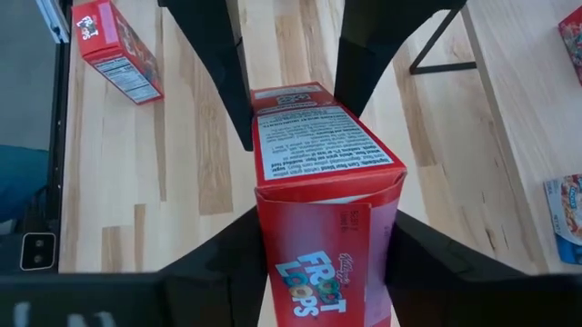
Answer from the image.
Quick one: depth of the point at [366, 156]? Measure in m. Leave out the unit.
0.082
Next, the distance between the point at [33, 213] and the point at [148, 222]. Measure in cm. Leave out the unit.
13.9
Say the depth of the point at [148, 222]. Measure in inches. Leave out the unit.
15.6
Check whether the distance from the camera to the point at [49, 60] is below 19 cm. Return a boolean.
False
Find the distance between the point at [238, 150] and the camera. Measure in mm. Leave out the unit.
423
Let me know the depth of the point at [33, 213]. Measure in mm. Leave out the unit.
370
